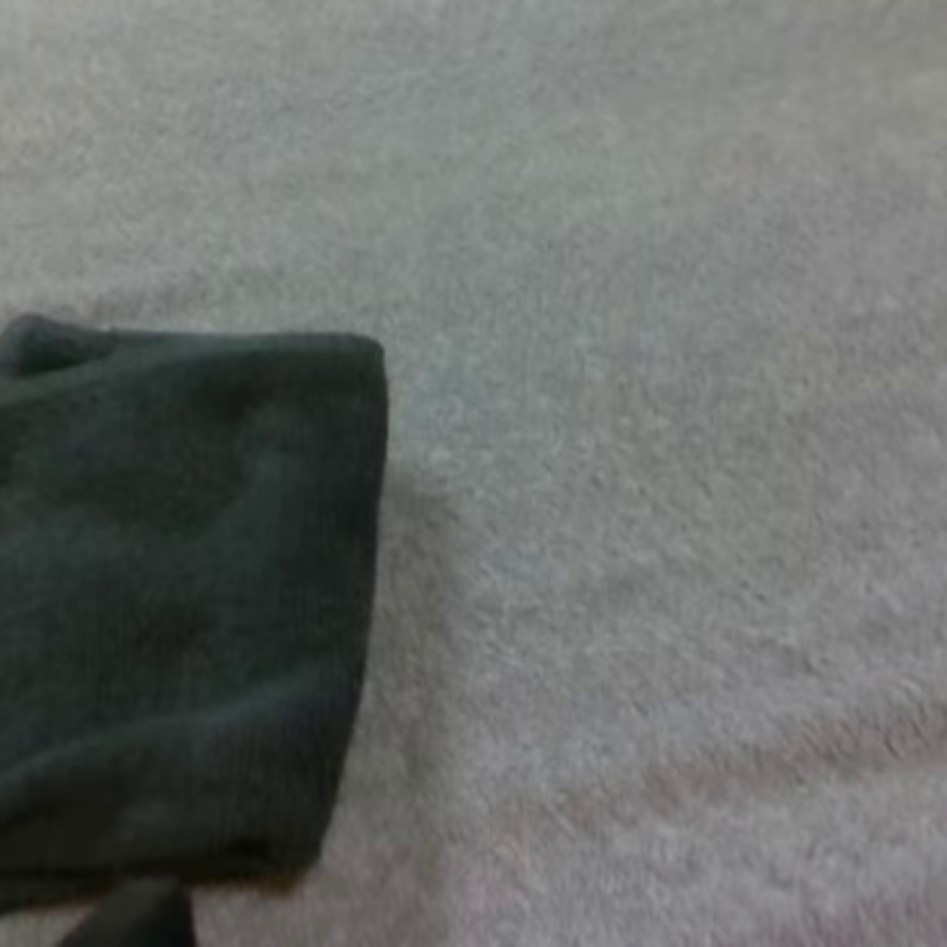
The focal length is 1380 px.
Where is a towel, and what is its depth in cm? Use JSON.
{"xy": [66, 608], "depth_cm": 33.8}
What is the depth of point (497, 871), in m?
0.333
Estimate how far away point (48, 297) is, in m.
0.439
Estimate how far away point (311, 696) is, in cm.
32.9
